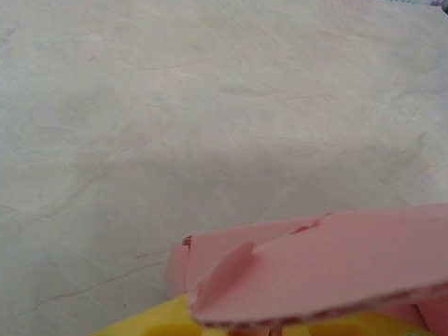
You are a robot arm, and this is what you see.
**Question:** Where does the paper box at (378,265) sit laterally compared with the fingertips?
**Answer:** Right 0.8 in.

